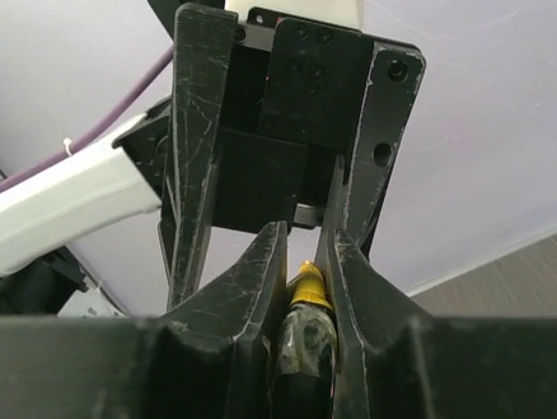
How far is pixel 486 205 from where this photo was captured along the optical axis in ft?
2.404

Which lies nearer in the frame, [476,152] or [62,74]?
[62,74]

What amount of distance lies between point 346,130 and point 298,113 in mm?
22

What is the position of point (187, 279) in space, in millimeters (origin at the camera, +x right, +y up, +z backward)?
(-30, -23, -170)

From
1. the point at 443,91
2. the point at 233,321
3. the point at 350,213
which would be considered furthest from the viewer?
the point at 443,91

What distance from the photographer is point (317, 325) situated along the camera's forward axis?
0.089 m

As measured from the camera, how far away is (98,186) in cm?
34.1

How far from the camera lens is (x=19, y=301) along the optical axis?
1.370ft

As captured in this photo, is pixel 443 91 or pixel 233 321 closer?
pixel 233 321

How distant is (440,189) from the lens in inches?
28.39

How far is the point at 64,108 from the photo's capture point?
663mm

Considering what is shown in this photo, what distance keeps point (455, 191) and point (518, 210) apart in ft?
0.350

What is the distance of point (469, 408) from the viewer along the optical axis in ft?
0.100

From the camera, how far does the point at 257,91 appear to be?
0.206 m

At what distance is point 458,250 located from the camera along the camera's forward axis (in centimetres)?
77.1

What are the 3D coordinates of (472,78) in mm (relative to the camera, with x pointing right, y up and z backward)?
(261, 176, -642)

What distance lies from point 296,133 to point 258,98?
2.1cm

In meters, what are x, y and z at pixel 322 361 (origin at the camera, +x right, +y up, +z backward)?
(0.007, -0.024, -0.082)

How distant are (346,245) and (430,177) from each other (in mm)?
626

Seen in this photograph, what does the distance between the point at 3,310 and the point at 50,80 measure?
34.8 centimetres

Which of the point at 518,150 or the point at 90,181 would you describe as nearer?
the point at 90,181

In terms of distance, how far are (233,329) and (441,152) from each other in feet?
2.199

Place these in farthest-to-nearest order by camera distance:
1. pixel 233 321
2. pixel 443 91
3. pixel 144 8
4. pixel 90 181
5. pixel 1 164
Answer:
pixel 1 164 → pixel 443 91 → pixel 144 8 → pixel 90 181 → pixel 233 321
